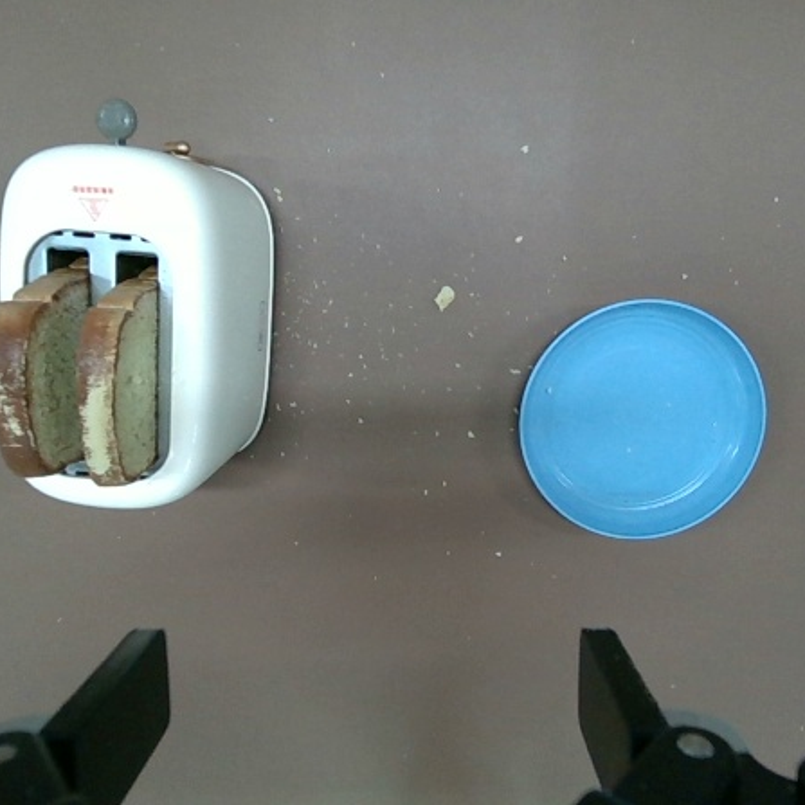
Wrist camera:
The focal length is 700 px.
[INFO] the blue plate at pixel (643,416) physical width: 20 cm
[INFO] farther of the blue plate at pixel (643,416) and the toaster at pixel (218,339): The blue plate
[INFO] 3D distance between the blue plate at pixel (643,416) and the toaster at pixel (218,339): 35 cm
